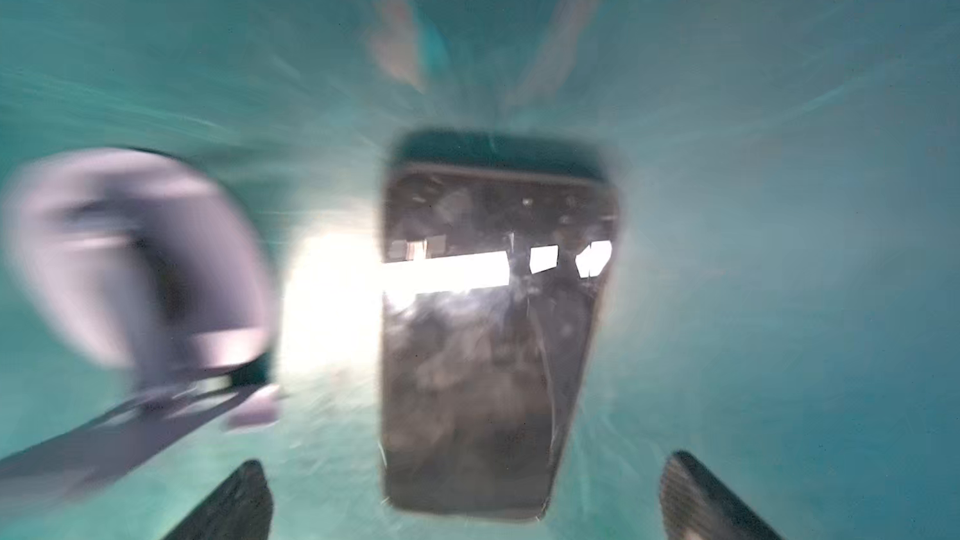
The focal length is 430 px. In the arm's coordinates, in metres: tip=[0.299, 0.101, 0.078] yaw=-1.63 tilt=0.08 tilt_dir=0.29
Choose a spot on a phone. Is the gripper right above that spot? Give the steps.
Phone: pixel (490, 346)
Where the gripper would land: (458, 341)
Offset right in the picture ≈ 0.011 m
Offset up in the picture ≈ -0.002 m
Picture right, in the arm's axes = (cos(yaw), sin(yaw)) = (cos(-1.63), sin(-1.63)) = (-0.059, -0.998)
Picture up, in the arm's axes = (-sin(yaw), cos(yaw)) = (0.998, -0.059)
Move = offset right × picture right + offset up × picture up = 0.011 × (-0.059, -0.998) + (-0.002) × (0.998, -0.059) = (-0.003, -0.011) m
Goal = tip + move = (0.299, 0.101) + (-0.003, -0.011) = (0.296, 0.090) m
Distance to move = √((-0.003)² + (-0.011)²) = 0.011 m
Lined up (within 0.02 m)? 0.011 < 0.02, so yes
